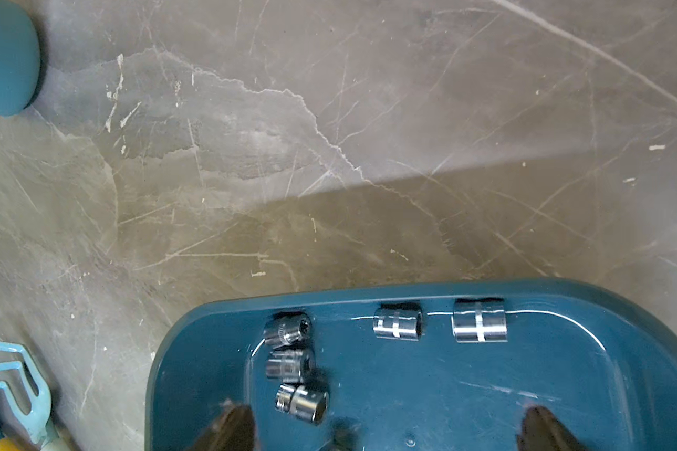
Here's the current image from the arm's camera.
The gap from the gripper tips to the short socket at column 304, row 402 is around thirteen centimetres.
